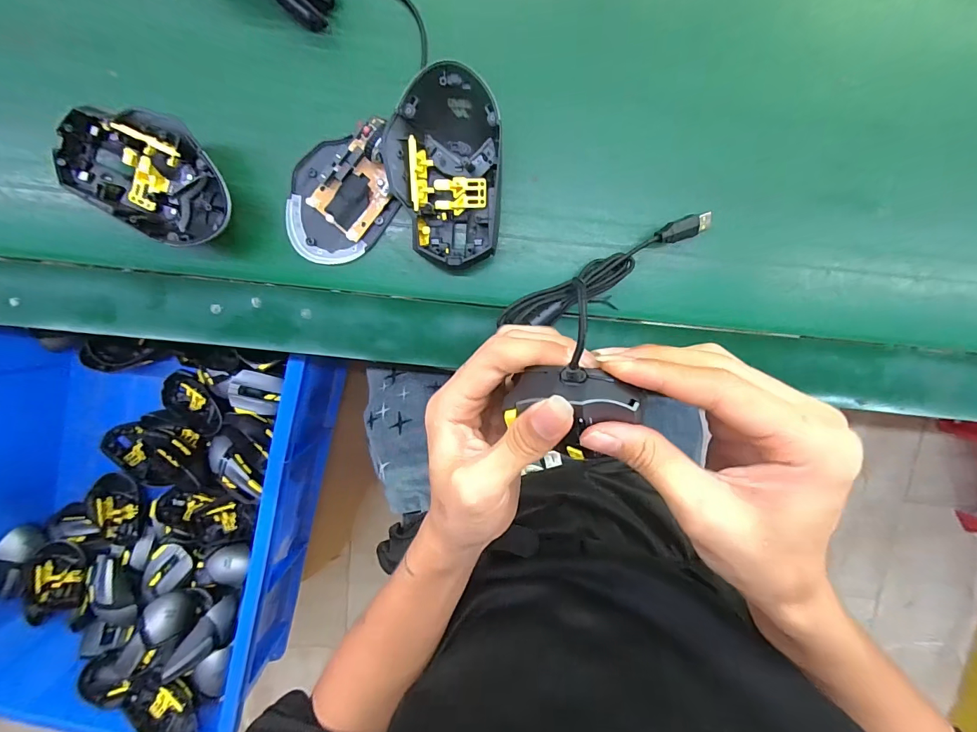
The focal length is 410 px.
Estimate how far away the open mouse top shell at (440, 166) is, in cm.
28.2
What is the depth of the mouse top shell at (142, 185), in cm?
28.1
